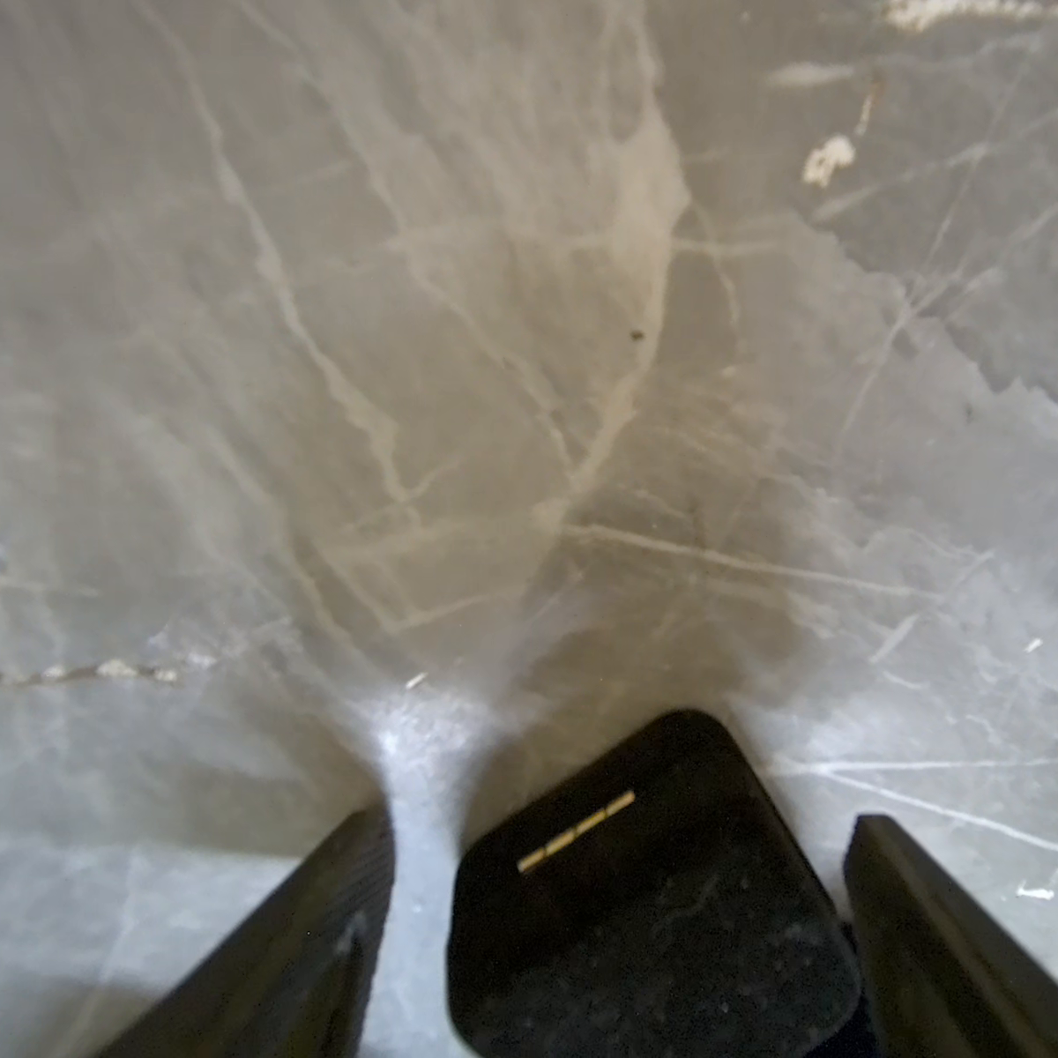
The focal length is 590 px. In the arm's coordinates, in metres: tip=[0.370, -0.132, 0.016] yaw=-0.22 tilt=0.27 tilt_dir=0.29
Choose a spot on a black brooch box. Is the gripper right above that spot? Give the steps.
Black brooch box: at (637, 897)
Spot straight below the gripper: (611, 847)
Gap right in the image ≈ 0.002 m
Gap up in the image ≈ 0.000 m
Image right, in the arm's axes = (cos(yaw), sin(yaw)) = (cos(-0.22), sin(-0.22)) = (0.976, -0.218)
Image up, in the arm's axes = (-sin(yaw), cos(yaw)) = (0.218, 0.976)
Move = gap right × image right + gap up × image up = 0.002 × (0.976, -0.218) + 0.000 × (0.218, 0.976) = (0.002, 0.000) m
New position = tip + move = (0.370, -0.132) + (0.002, 0.000) = (0.372, -0.132) m
Length of the move = √(0.002² + 0.000²) = 0.002 m
Lined up (within 0.02 m)? 0.002 < 0.02, so yes
